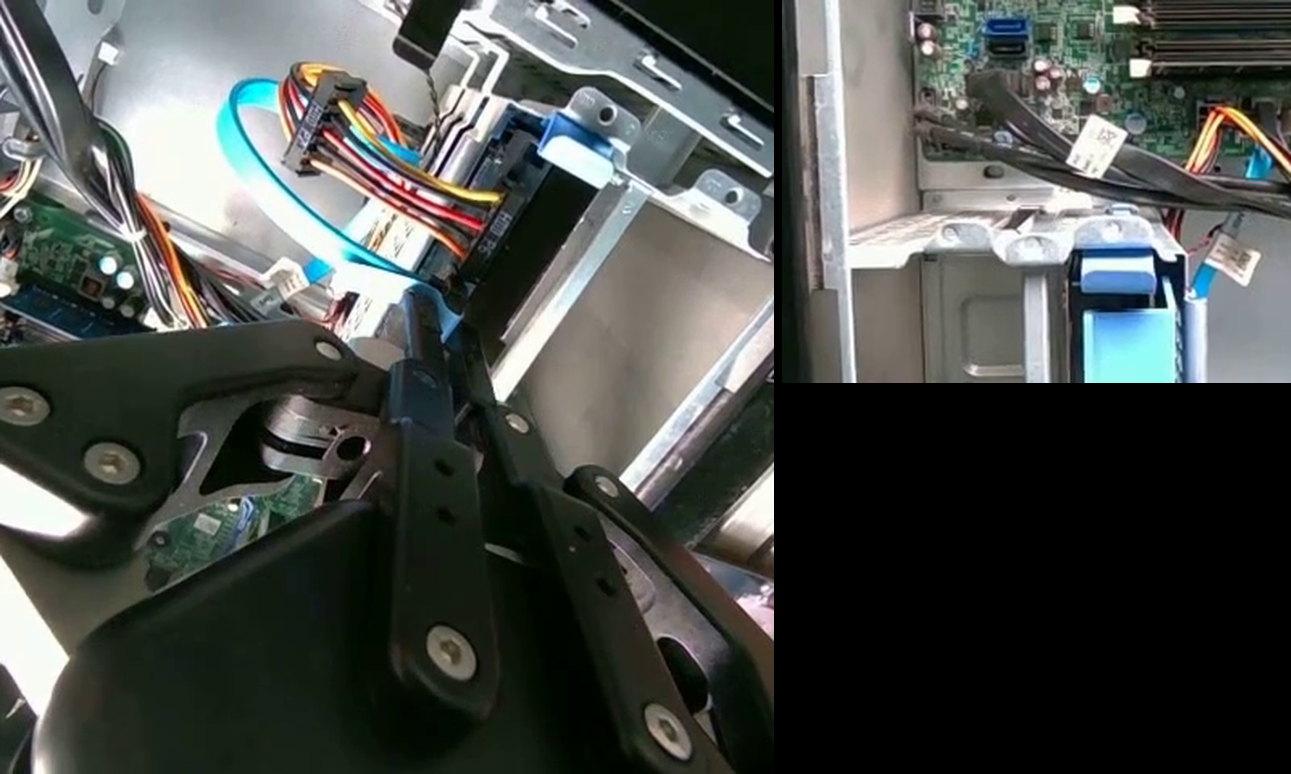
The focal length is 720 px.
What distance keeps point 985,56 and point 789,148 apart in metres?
0.16

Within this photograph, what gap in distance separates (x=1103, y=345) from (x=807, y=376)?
6.2 cm

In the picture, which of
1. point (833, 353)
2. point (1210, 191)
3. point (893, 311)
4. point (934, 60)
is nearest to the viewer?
point (833, 353)

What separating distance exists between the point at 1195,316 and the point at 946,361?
6.93 inches

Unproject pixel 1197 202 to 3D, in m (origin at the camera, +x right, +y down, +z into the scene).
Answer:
(0.055, 0.004, 0.241)

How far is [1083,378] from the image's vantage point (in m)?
0.16

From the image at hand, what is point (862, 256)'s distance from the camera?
0.16 metres

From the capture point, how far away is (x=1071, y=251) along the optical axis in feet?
0.53

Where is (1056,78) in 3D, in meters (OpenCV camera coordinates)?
(0.009, -0.045, 0.291)

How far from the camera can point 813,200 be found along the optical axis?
151 millimetres

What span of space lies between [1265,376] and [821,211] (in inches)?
9.29

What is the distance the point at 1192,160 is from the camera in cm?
25.3

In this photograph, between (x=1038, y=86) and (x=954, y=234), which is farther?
(x=1038, y=86)

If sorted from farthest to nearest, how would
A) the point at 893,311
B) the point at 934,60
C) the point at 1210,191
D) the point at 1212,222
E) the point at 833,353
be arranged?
the point at 934,60, the point at 893,311, the point at 1212,222, the point at 1210,191, the point at 833,353

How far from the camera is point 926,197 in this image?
31.3 centimetres

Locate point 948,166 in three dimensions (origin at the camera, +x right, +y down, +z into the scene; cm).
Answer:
(-3.7, -1.1, 31.0)

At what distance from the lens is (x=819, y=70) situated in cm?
15.0

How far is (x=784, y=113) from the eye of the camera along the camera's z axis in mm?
146

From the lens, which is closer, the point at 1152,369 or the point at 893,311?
the point at 1152,369

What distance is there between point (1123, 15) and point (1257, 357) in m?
0.16

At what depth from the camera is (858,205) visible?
0.23 metres

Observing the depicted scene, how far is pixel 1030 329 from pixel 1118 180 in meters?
0.08
